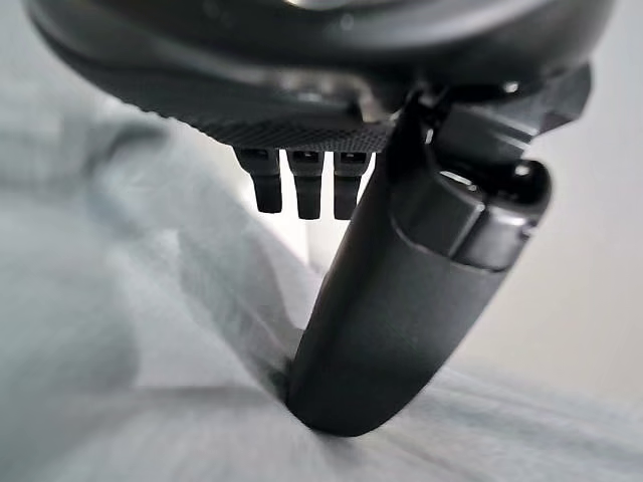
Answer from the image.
> Determine whether the spot at column 355, row 237 is located at a distance greater than 10 centimetres from the camera. Return JSON.
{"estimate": false}
> As seen in the photo, which lies farther from the camera: the spot at column 72, row 447 or the spot at column 376, row 189? Return JSON.
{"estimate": "spot at column 72, row 447"}
> Which is the more faraway one, the spot at column 318, row 51 or the spot at column 347, row 377? Return JSON.
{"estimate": "spot at column 347, row 377"}
> Find the distance between the spot at column 355, row 237 and the spot at column 35, row 457. Measure in cm. Roughly is fine. Return JSON.
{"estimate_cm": 12}
> What is the direct line distance between the spot at column 347, row 377 and the spot at column 393, row 121? Measure in cm. Roughly is fine. Return JSON.
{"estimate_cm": 7}
> depth from camera for the spot at column 393, row 121
Measure in cm. Roughly is fine. Return JSON.
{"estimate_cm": 6}
